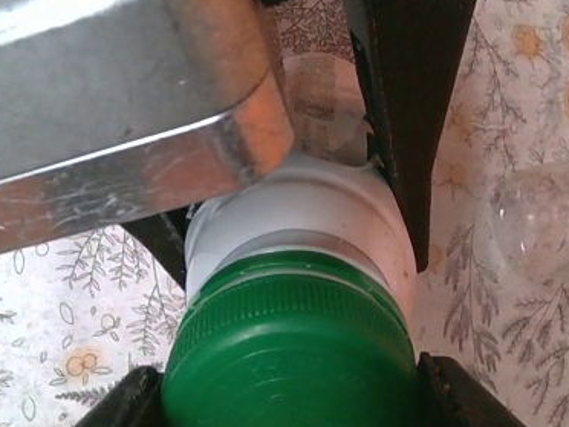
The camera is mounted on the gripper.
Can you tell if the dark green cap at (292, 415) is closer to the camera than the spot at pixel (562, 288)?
Yes.

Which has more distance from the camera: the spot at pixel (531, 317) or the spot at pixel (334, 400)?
The spot at pixel (531, 317).

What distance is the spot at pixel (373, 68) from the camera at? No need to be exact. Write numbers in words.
Four inches.

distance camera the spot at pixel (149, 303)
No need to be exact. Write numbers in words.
Eleven inches.

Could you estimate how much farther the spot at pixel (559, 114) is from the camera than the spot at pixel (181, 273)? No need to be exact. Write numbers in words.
Eight inches.

